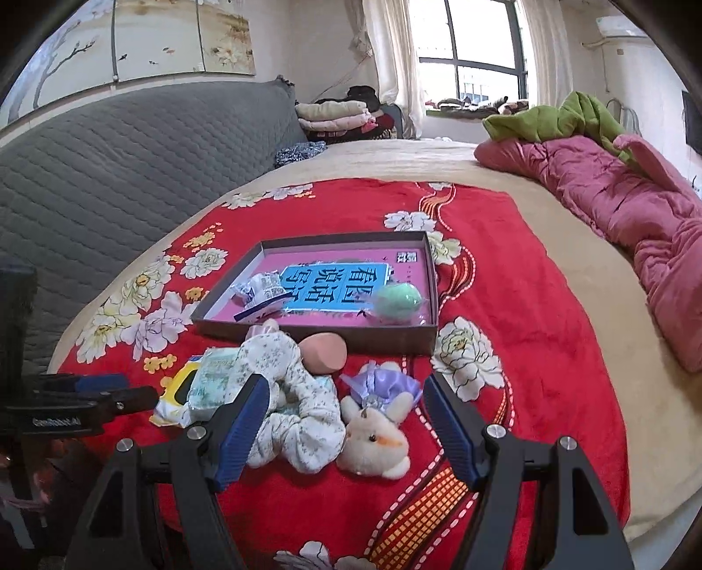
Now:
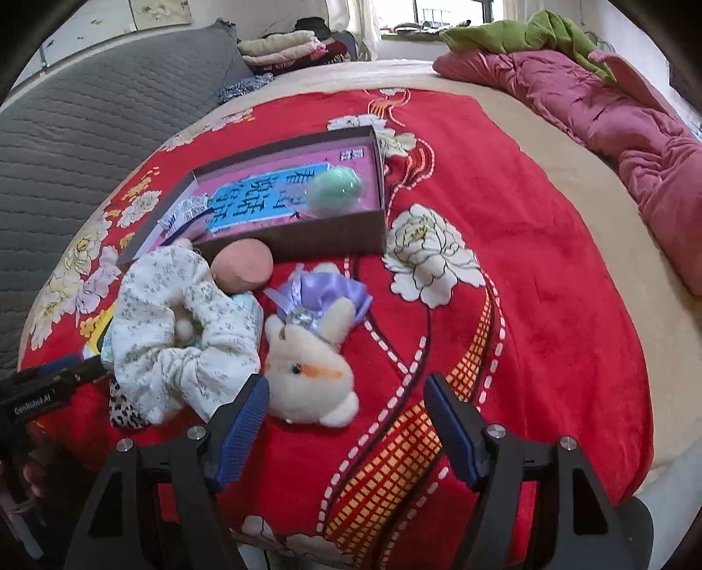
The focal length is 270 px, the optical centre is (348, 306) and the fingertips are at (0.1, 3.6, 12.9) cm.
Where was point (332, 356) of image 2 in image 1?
[396, 431]
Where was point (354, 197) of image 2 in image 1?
[413, 311]
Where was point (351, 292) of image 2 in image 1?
[409, 386]
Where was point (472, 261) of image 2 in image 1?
[497, 366]
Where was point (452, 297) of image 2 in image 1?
[479, 395]
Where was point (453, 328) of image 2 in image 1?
[477, 417]
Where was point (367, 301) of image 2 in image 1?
[419, 393]
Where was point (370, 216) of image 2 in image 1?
[426, 330]
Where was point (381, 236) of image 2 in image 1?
[431, 342]
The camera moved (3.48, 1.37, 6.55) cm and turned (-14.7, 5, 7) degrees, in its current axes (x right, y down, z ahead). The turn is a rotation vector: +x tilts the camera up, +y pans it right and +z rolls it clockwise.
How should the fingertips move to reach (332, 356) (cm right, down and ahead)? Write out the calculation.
Same point in image 1: (396, 431)
Lens distortion: too large to triangulate
Depth ≈ 13.3 cm
Right of the camera = (x − centre x) × depth / focal length = (332 − 348) × 13.3 / 270 = -0.8 cm
Down from the camera = (y − centre y) × depth / focal length = (356 − 306) × 13.3 / 270 = 2.5 cm
Offset = (right, down, depth) − fingertips = (-0.8, 2.5, 13.3) − (0.1, 3.6, 12.9) = (-0.9, -1.1, 0.4) cm
Between the fingers? maybe
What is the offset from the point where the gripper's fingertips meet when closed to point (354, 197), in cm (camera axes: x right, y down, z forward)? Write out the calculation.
Same point in image 1: (413, 311)
Lens distortion: too large to triangulate
Depth ≈ 19.3 cm
Right of the camera ≈ 0.4 cm
Down from the camera ≈ -8.3 cm
Offset = (right, down, depth) − fingertips = (0.4, -8.3, 19.3) − (0.1, 3.6, 12.9) = (0.3, -11.9, 6.4) cm
Between the fingers? no
